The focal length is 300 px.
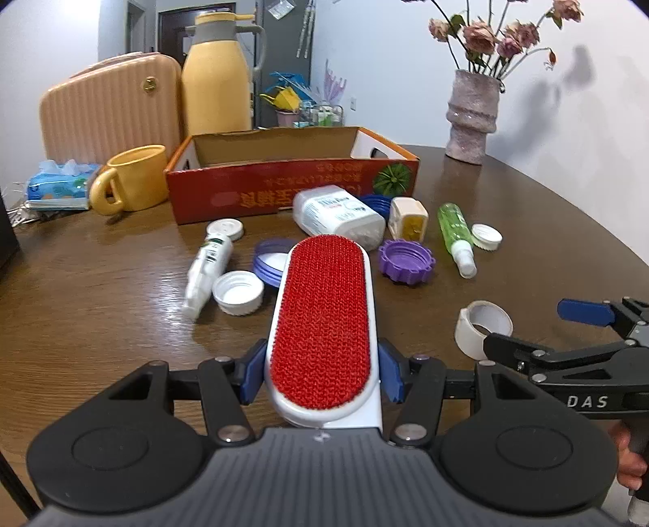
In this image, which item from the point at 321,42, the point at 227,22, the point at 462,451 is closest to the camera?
the point at 462,451

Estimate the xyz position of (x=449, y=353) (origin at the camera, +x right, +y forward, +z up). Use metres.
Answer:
(0.096, 0.212, -0.063)

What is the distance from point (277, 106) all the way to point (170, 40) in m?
2.541

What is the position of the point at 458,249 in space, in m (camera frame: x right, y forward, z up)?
(0.138, 0.290, 0.022)

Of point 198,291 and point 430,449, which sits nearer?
point 430,449

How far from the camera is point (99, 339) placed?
19.6 cm

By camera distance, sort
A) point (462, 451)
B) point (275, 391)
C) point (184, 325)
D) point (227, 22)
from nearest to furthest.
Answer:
point (462, 451), point (275, 391), point (184, 325), point (227, 22)

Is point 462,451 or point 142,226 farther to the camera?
point 142,226

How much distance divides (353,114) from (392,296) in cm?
187.7

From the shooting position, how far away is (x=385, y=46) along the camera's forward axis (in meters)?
1.269

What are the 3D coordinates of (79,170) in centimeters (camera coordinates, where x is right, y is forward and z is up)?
(-40.9, 36.6, 16.8)

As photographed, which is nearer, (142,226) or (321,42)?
(142,226)

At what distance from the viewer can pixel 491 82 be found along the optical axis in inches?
20.83

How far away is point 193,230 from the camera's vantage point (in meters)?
0.336

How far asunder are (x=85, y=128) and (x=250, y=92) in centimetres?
33.5

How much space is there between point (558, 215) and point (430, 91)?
86.5cm

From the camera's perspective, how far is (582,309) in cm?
18.0

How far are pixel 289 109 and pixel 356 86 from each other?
2.883 ft

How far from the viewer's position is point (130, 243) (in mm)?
310

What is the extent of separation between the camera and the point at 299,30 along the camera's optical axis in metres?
2.265

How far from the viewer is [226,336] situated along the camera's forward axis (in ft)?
0.709

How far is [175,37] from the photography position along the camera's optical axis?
298.5 centimetres

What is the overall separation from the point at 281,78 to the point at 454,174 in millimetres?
2469
